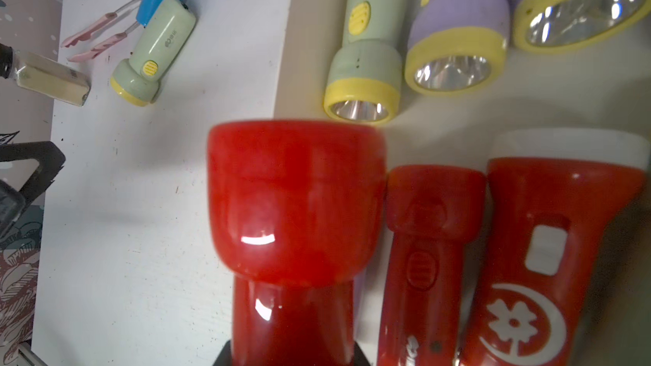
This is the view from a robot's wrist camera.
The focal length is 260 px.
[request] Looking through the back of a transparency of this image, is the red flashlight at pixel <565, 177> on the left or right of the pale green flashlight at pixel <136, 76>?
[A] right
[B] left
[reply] B
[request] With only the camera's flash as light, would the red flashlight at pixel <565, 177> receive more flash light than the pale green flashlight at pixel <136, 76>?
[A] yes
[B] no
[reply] A
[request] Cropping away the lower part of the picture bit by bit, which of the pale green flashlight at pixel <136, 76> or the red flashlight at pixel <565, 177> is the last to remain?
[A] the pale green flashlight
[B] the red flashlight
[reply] A
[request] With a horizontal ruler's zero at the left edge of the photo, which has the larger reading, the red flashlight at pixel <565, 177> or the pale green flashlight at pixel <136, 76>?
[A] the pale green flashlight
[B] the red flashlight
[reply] B
